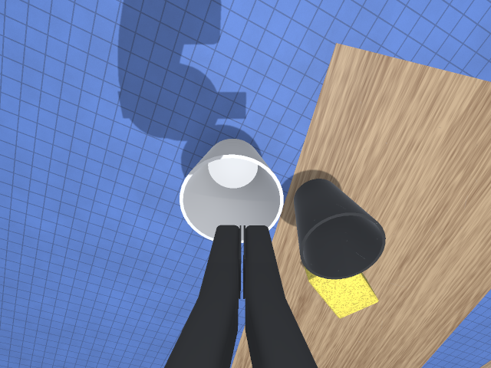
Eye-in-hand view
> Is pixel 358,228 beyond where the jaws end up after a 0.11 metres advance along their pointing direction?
Yes.
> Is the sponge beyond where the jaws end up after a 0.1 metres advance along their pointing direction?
Yes.
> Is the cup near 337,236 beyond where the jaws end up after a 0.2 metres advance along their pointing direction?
No.
